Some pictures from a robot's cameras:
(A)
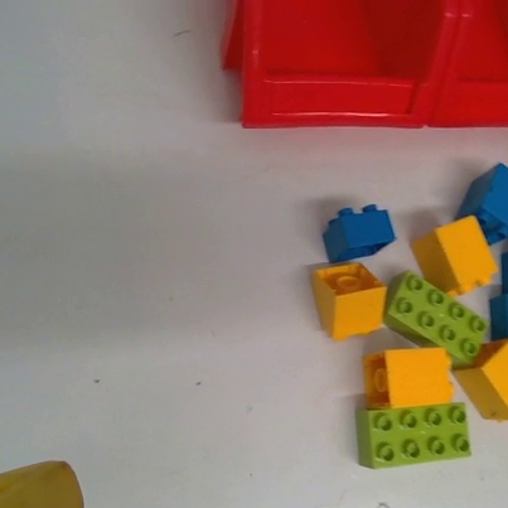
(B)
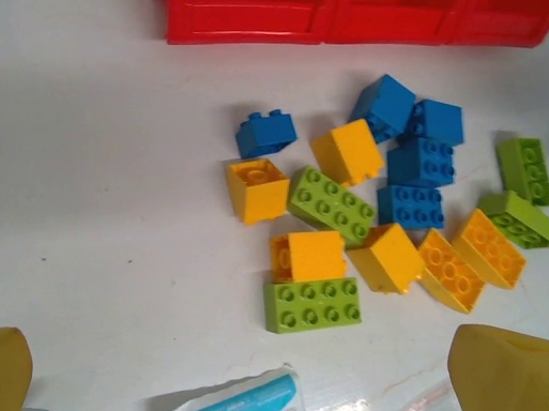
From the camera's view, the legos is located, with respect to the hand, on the right.
